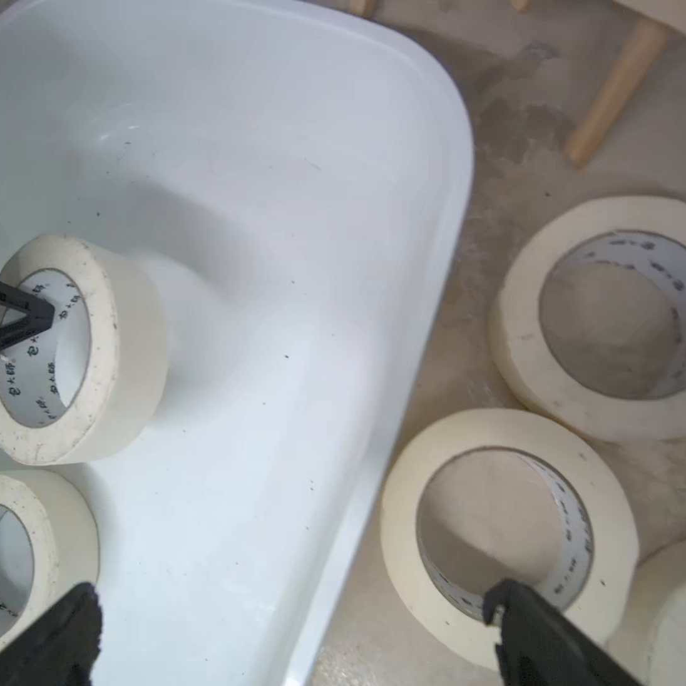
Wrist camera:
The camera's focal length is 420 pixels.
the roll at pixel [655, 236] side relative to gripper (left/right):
Right.
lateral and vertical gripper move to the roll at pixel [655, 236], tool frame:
18 cm right, 5 cm up.
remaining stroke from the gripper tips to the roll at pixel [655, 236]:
16 cm.
